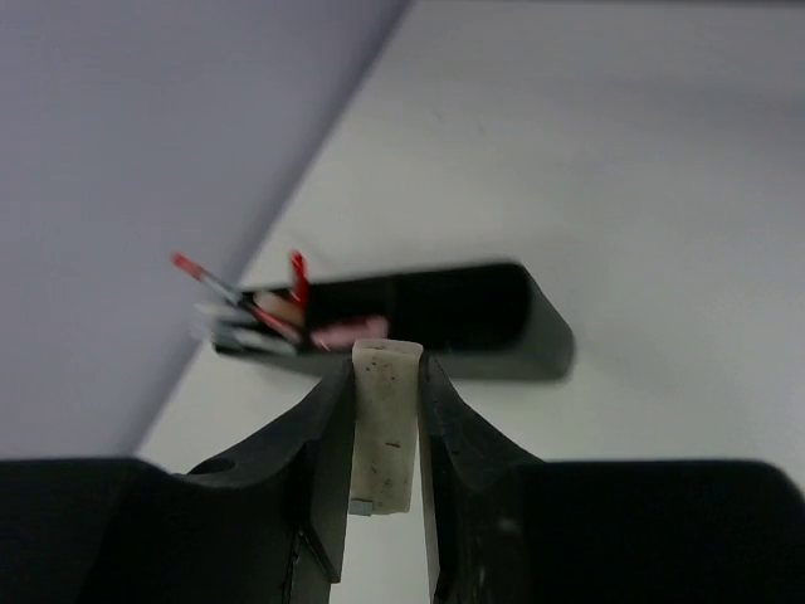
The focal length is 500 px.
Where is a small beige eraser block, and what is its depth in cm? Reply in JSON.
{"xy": [386, 364], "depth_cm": 14.5}
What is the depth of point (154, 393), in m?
0.542
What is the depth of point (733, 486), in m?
0.032
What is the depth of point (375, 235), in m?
0.449
